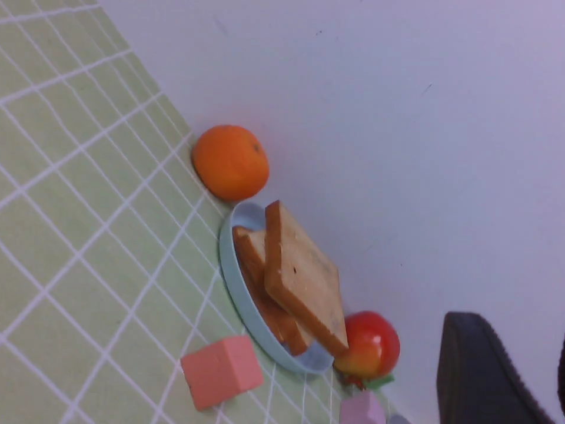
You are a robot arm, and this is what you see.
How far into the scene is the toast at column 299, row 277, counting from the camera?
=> In this image, the depth of the toast at column 299, row 277 is roughly 0.468 m.
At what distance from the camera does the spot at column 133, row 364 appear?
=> The spot at column 133, row 364 is at a depth of 0.345 m.
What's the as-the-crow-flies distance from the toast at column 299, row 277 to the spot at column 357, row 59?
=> The real-world distance between the toast at column 299, row 277 and the spot at column 357, row 59 is approximately 0.216 m.
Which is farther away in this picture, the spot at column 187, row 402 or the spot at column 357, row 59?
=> Of the spot at column 187, row 402 and the spot at column 357, row 59, the camera is farther from the spot at column 357, row 59.
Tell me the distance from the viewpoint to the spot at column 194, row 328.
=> The depth of the spot at column 194, row 328 is 0.428 m.
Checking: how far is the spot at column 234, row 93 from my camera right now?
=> The z-distance from the camera to the spot at column 234, row 93 is 0.539 m.
